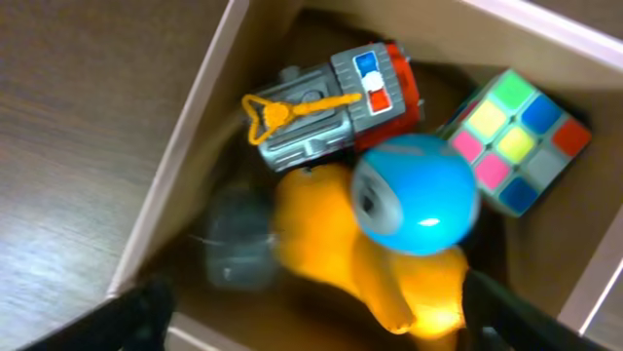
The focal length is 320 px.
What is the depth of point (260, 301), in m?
0.20
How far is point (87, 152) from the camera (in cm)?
24.8
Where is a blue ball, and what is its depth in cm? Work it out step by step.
Position in the image: (416, 199)
Endpoints: (355, 212), (474, 178)
Span in pixels = √((474 − 355)² + (212 − 178)²) = 124 px
True span ≈ 5.6 cm
Depth = focal length × true span ÷ span in pixels = 320 × 5.6 ÷ 124 = 14.5 cm
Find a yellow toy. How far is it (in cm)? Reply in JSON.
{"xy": [407, 286], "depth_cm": 16.1}
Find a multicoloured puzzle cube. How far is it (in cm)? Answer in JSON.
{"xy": [518, 137], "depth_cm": 16.5}
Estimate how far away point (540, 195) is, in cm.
18.0
